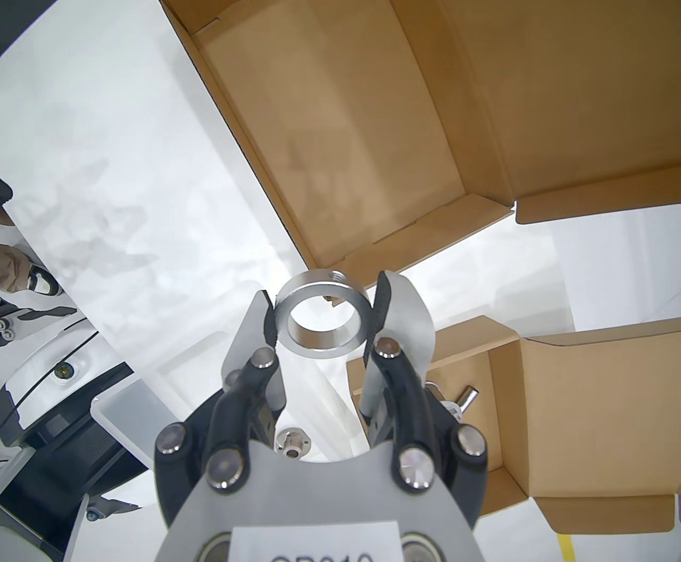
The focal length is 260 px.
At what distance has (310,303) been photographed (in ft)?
1.14

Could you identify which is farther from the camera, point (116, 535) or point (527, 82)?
point (116, 535)

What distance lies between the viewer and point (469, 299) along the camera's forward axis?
1.163ft

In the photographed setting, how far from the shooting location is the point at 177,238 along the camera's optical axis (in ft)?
1.03

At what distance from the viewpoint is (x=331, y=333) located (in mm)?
137

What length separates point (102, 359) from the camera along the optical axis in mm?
631

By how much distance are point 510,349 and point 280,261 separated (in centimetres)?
32.6

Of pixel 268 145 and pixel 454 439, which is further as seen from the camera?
pixel 268 145

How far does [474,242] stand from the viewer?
332 millimetres

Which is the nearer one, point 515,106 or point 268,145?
point 515,106

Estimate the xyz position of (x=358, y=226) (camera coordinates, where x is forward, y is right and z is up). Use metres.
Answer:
(0.318, 0.031, 0.064)

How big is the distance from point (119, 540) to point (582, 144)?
1.50 metres

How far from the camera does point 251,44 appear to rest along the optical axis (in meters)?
0.26

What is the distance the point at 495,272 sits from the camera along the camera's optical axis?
0.34m

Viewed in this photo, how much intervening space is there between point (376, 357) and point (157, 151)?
0.34 m

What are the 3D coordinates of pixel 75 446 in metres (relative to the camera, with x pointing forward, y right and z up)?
(0.611, -0.672, -0.434)

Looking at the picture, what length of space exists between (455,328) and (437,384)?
0.10m

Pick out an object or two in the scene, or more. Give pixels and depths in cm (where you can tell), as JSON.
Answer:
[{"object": "open brown cardboard box", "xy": [344, 133], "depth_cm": 28.7}, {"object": "silver metal ring", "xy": [313, 341]}]
